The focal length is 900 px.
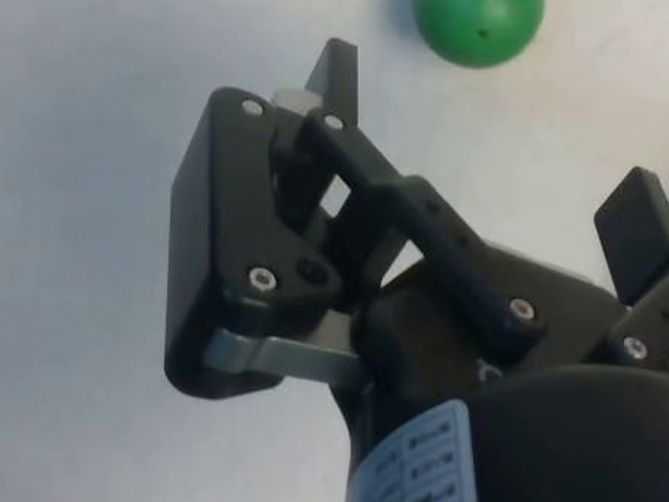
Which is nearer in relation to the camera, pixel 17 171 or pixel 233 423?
pixel 17 171

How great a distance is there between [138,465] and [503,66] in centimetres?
29.5

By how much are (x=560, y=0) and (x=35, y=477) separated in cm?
36.8

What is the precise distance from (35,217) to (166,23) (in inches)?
4.35

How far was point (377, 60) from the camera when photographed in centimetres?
34.9

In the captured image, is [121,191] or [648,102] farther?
[121,191]

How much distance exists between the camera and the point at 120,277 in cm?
41.6

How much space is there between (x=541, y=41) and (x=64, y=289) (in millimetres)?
236

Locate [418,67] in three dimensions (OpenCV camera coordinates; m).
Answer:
(0.033, -0.071, 0.351)

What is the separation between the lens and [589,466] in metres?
0.107

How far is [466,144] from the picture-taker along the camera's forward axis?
1.219 feet

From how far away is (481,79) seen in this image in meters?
0.353

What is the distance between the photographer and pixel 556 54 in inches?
13.65

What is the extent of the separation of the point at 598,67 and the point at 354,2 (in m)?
0.098

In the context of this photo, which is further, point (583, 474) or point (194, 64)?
point (194, 64)

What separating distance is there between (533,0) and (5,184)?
0.227 meters

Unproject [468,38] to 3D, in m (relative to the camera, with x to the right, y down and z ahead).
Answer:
(0.044, -0.071, 0.300)

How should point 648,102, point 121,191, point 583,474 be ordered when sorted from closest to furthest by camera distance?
point 583,474 → point 648,102 → point 121,191

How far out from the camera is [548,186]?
384 millimetres

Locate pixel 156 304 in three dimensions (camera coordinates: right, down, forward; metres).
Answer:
(-0.083, 0.025, 0.427)

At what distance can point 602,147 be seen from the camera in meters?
0.372

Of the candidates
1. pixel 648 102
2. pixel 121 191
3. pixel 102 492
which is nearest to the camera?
pixel 648 102

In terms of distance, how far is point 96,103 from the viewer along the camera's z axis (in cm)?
36.2
